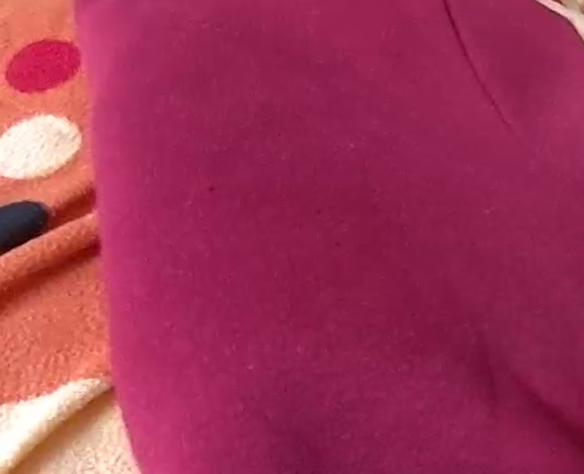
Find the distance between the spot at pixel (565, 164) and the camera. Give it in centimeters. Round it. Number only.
17
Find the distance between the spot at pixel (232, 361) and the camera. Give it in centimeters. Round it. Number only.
12
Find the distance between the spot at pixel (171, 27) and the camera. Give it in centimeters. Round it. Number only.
17
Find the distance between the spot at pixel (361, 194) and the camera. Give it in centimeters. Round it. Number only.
14
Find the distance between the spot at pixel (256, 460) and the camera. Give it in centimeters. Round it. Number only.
11
